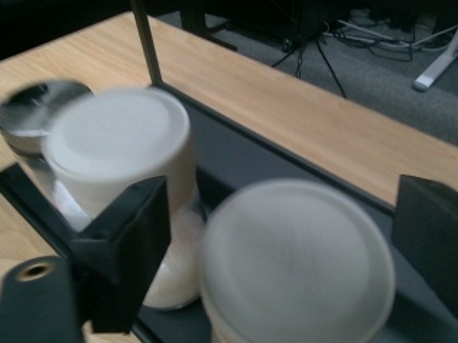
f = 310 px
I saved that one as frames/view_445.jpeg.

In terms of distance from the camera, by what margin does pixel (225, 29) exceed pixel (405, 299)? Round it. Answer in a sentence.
I'd say 168cm.
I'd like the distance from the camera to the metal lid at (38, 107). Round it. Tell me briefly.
18cm.
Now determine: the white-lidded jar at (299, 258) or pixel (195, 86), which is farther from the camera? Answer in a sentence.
Pixel (195, 86) is the more distant one.
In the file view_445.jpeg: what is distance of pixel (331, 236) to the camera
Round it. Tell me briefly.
Looks like 9cm.
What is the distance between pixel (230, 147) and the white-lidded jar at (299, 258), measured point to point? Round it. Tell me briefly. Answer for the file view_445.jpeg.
approx 22cm
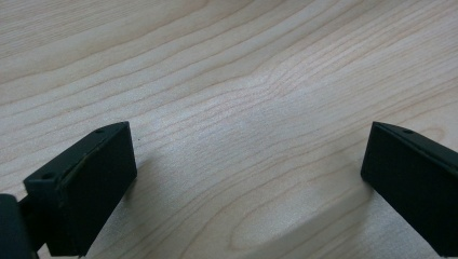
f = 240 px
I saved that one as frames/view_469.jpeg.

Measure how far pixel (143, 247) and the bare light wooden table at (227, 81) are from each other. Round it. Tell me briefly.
Around 11cm, point to point.
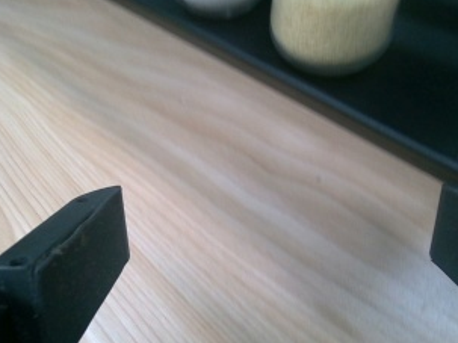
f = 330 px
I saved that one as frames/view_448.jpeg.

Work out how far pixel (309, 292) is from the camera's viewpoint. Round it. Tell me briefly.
15cm, roughly.
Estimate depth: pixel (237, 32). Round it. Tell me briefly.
Approximately 22cm.
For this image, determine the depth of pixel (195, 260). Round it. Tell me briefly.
Estimated at 15cm.
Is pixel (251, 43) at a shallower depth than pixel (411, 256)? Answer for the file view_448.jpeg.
No
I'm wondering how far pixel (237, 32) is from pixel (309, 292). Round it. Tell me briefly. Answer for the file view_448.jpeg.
approx 17cm
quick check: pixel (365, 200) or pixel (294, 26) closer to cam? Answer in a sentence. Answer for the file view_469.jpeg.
It looks like pixel (365, 200) is nearer.
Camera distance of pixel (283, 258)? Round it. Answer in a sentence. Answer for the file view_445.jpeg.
That's 8cm.
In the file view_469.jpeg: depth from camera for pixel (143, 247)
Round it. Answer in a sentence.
I'd say 12cm.
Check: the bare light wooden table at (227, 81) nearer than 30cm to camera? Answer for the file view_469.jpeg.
Yes
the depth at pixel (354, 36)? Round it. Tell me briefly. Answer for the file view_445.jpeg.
187cm.
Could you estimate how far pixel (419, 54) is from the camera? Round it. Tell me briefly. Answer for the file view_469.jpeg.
16cm from the camera.
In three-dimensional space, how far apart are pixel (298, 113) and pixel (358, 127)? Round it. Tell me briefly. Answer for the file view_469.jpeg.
roughly 4cm
